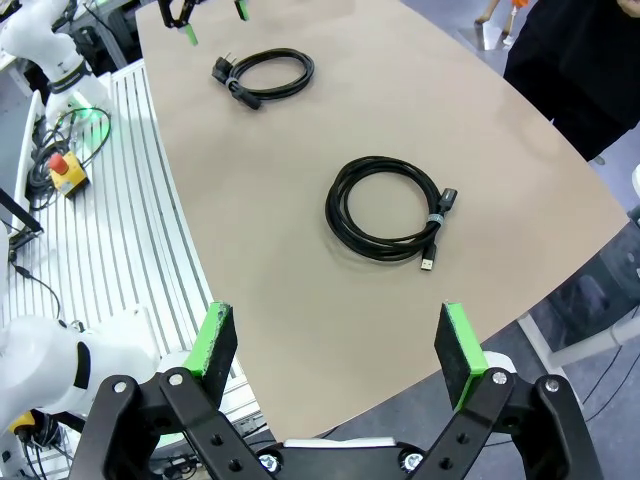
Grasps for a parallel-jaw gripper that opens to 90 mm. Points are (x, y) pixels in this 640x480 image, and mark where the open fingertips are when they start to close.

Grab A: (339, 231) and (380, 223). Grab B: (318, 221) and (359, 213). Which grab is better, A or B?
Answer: B

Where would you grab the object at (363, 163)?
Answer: [[419, 219], [448, 229]]

